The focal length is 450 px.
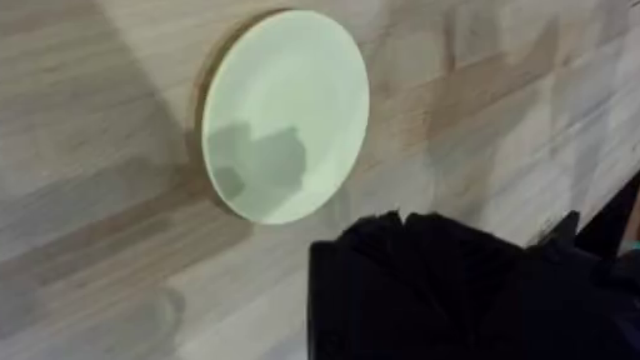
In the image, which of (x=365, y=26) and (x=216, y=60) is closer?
(x=216, y=60)

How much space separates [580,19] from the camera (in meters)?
0.488

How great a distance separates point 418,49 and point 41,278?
0.258 meters

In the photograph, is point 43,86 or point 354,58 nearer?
point 43,86

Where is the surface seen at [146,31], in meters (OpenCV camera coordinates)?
(-0.071, -0.061, 0.185)

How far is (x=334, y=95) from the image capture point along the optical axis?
26.6cm

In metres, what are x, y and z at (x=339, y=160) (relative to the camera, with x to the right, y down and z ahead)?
(0.012, -0.012, 0.283)

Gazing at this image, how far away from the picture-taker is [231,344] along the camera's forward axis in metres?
0.273

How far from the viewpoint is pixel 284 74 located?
23.7 centimetres

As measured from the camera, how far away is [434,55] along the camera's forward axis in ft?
1.082

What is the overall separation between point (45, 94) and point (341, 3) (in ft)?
0.520

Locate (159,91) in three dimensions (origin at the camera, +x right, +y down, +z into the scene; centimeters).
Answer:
(-7.0, -3.8, 19.6)

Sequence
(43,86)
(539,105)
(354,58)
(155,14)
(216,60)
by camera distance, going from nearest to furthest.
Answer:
(43,86), (155,14), (216,60), (354,58), (539,105)

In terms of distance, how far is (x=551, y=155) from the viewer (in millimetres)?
556

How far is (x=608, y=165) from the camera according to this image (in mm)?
745

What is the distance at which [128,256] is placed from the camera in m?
0.208

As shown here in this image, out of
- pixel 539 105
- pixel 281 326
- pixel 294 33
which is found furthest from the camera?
pixel 539 105

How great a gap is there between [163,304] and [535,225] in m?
0.511

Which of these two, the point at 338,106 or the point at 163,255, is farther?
the point at 338,106

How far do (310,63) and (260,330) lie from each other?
0.168 metres

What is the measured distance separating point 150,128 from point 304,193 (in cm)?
10.4

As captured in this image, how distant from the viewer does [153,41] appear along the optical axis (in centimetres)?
18.8

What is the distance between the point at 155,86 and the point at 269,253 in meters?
0.122
